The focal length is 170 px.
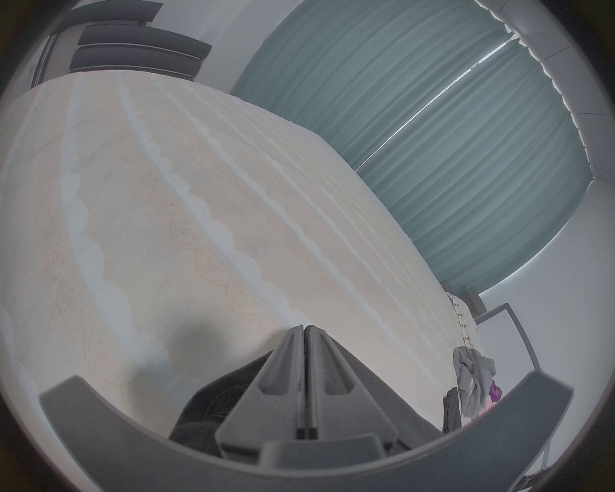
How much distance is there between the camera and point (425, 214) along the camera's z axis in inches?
46.77

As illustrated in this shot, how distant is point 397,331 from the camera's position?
0.207 m

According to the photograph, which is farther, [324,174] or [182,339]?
[324,174]

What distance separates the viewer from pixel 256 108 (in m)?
0.433

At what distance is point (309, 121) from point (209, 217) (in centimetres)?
158.2

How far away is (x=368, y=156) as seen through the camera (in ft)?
3.945

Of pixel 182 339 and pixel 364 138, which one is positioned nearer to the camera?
pixel 182 339

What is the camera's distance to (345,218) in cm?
30.1

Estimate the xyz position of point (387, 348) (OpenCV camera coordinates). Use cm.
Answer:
(9.6, 12.2, 16.9)

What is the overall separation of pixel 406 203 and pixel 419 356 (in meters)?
1.300

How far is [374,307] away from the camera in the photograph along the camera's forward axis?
0.653 feet

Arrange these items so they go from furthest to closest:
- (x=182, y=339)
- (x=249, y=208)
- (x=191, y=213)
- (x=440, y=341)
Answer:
(x=440, y=341)
(x=249, y=208)
(x=191, y=213)
(x=182, y=339)

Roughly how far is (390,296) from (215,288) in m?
0.257

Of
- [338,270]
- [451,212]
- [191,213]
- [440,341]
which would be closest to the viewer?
[191,213]

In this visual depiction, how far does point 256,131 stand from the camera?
0.283 m

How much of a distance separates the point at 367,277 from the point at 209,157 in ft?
0.824

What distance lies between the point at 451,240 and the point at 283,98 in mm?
2020

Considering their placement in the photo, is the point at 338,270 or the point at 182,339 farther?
the point at 338,270

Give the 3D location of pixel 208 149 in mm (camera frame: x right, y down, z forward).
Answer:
(-113, -109, 155)

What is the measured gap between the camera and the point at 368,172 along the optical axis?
4.091 ft

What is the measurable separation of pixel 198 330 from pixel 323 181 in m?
0.347

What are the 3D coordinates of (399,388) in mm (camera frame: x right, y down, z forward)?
(106, 164, 140)

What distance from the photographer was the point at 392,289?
0.277 m
